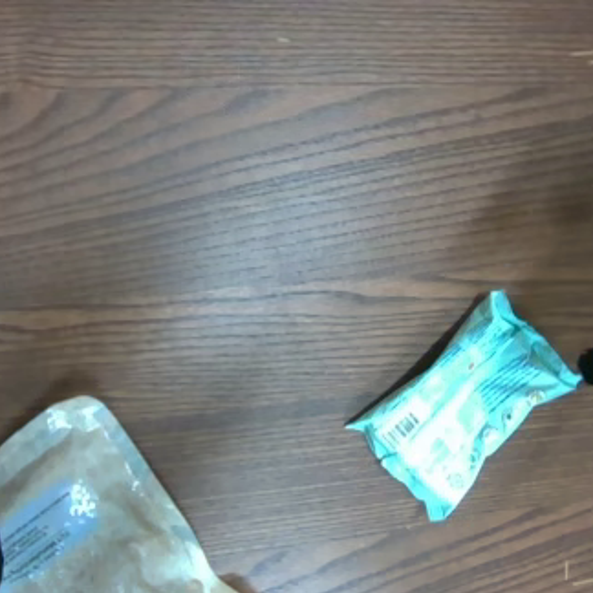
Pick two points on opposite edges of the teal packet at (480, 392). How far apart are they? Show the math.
Physical span ≈ 13.0 cm
Opposite edges: (392, 475), (542, 336)
Apparent span = √((542 - 392)² + (475 - 336)²) = 205 px
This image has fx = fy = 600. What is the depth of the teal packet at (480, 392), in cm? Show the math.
Depth = focal length · physical span / apparent span = 600 · 13.0 / 205 = 38.0 cm
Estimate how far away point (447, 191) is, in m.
0.387
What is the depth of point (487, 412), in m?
0.376
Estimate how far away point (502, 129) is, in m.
0.393
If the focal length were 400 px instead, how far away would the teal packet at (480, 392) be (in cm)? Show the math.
Depth = focal length · physical span / apparent span = 400 · 13.0 / 205 = 25.4 cm
